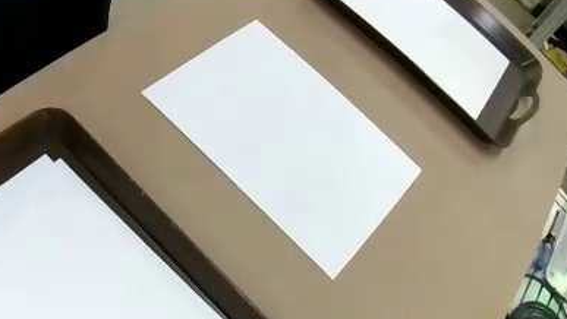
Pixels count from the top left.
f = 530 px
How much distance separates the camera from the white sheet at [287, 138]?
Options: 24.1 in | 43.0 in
24.1 in
